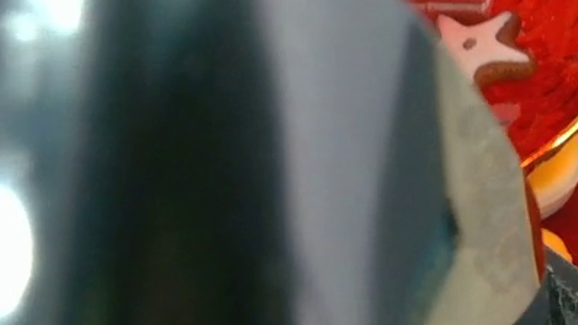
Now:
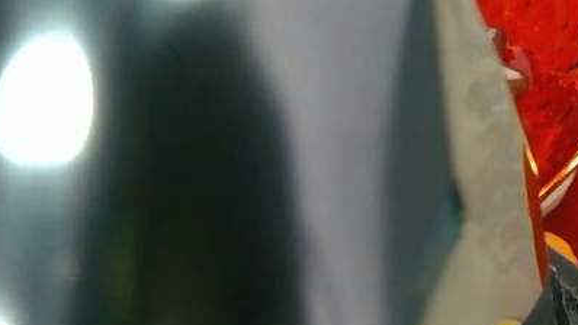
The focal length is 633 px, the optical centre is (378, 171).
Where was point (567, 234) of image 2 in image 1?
[565, 236]
